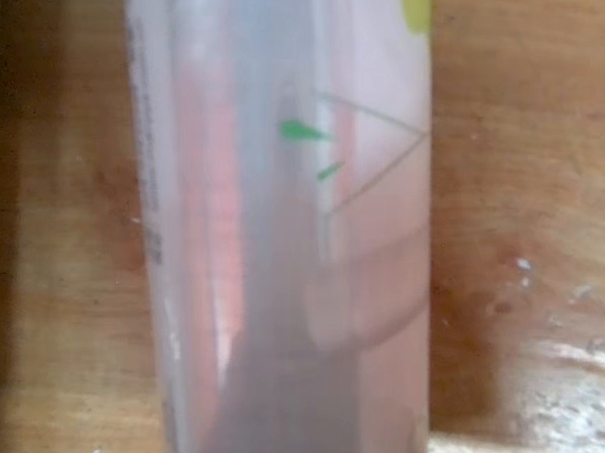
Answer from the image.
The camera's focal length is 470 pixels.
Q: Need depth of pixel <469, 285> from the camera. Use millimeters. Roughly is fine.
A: Roughly 105mm.
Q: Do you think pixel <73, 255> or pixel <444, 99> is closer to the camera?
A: Pixel <444, 99>.
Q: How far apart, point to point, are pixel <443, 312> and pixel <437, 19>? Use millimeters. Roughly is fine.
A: Roughly 61mm.
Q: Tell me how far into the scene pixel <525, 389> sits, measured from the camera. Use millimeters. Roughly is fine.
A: Roughly 107mm.
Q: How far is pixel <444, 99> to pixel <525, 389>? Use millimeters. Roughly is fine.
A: Roughly 66mm.
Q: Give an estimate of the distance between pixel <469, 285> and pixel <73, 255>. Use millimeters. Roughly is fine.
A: Roughly 96mm.
